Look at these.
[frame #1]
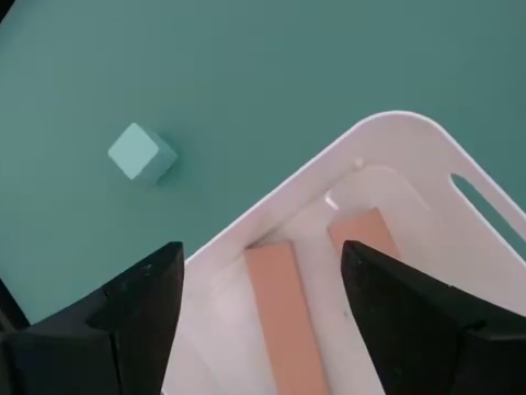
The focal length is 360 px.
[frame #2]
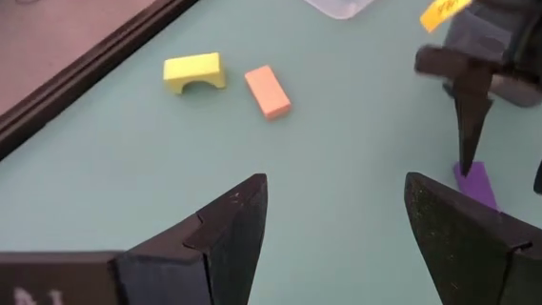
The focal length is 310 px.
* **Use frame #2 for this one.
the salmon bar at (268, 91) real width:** 31 mm
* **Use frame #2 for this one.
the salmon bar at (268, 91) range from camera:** 336 mm
